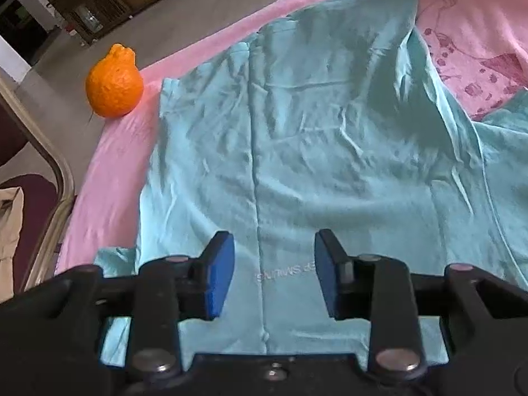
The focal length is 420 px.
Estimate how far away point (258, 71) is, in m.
0.52
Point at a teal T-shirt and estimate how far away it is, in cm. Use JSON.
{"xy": [324, 136], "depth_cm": 39.5}
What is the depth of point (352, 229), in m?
0.32
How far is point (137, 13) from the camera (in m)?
2.38
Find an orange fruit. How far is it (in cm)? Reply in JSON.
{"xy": [114, 84], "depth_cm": 60.7}
